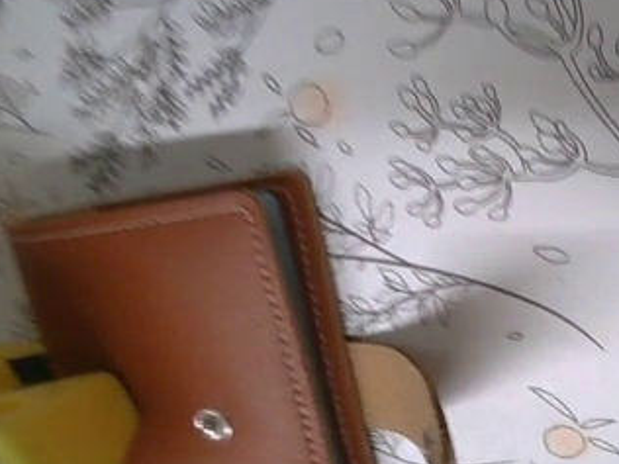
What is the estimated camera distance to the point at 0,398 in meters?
0.172

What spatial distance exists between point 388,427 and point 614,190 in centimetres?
7.4

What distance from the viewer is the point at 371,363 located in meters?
0.171

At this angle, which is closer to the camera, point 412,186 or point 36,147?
point 412,186

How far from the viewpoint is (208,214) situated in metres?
0.160

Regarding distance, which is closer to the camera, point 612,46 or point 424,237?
point 612,46

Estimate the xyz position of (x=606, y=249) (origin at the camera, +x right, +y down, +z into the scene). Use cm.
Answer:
(5.7, 0.3, 14.3)

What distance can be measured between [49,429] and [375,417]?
0.070 m

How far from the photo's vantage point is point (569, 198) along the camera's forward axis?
0.143m

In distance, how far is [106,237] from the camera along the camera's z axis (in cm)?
17.4

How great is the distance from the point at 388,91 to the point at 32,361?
116 millimetres

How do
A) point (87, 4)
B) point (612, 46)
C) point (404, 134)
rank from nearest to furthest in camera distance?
1. point (612, 46)
2. point (404, 134)
3. point (87, 4)

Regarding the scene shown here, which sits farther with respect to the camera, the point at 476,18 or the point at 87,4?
the point at 87,4

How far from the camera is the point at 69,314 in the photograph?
0.188m

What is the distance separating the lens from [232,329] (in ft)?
0.549

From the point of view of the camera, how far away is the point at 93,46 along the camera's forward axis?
185mm

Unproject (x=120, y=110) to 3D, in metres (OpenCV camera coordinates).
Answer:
(-0.044, -0.029, 0.186)

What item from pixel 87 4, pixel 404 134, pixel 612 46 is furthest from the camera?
pixel 87 4

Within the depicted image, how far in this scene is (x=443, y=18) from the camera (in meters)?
0.145

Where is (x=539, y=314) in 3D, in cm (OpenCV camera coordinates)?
(4.7, 1.7, 15.2)

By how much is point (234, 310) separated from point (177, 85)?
0.053 meters

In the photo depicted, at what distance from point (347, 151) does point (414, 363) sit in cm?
4.8
